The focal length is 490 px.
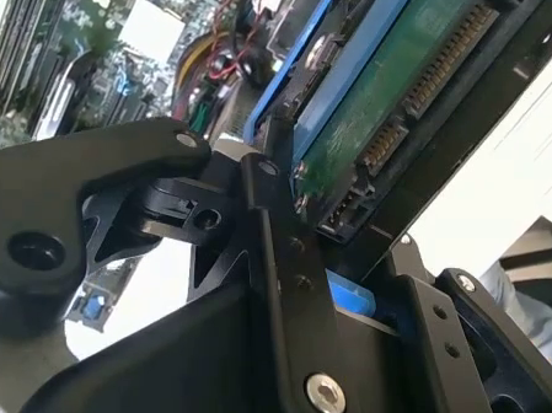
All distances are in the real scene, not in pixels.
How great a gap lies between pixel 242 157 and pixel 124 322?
1.077 feet

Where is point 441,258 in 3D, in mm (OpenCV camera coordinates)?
(202, 63, 590)

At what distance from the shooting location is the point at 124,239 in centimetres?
10.4

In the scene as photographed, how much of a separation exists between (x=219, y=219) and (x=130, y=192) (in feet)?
0.070

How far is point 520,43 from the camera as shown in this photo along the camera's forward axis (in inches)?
3.55

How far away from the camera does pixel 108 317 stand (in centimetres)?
40.7

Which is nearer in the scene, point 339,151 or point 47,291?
point 47,291

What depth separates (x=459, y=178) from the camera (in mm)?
530

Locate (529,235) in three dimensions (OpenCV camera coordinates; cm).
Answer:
(85.3, 9.8, 160.9)

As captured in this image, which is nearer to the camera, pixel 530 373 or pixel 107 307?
pixel 530 373

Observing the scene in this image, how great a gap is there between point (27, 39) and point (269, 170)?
417 millimetres

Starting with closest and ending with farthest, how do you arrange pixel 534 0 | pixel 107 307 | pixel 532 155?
pixel 534 0
pixel 107 307
pixel 532 155

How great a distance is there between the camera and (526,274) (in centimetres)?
146.9

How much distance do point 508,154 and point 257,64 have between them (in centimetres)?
30.1

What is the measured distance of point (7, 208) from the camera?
73mm

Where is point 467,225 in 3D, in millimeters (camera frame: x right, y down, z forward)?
(225, 22, 565)

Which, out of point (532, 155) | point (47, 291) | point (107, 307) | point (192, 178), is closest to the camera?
point (47, 291)

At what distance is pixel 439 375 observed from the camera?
0.270ft

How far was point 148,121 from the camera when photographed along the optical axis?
10.9cm

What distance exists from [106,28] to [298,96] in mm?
339

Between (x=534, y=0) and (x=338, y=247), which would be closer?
(x=534, y=0)

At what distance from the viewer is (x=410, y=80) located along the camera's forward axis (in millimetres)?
101

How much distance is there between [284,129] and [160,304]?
0.287 metres
